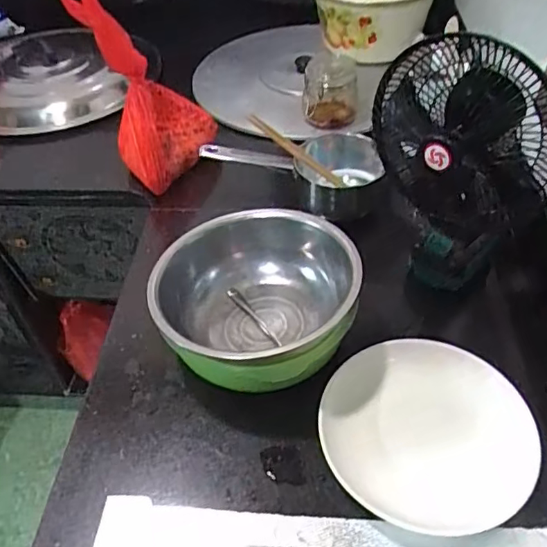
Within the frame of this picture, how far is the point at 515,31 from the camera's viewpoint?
78.5cm

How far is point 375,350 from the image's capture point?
633 mm

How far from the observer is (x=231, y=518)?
544mm

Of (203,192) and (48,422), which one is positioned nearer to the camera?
(203,192)

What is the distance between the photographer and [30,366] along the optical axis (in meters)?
1.32

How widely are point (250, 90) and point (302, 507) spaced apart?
80.2cm

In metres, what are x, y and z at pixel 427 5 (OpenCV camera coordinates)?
(0.280, -0.487, 0.999)

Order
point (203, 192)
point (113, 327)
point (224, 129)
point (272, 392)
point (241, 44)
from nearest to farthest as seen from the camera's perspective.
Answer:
point (272, 392) < point (113, 327) < point (203, 192) < point (224, 129) < point (241, 44)

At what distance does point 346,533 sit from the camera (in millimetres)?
526

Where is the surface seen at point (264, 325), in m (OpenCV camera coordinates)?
(-0.011, 0.064, 0.674)

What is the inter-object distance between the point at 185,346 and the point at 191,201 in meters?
0.35

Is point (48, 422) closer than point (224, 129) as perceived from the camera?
No

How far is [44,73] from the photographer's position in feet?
3.48

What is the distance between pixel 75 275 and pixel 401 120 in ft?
2.58

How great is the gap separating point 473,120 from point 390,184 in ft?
0.77

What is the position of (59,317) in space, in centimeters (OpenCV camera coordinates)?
(-50.0, 10.3, 128.8)

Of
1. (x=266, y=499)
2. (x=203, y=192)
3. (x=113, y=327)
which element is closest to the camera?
(x=266, y=499)

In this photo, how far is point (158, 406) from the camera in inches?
24.82

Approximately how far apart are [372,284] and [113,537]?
450mm

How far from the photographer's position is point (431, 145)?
21.20 inches

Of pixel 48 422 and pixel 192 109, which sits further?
pixel 48 422

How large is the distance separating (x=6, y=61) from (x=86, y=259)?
0.44 m

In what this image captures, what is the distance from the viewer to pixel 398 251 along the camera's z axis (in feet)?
2.49
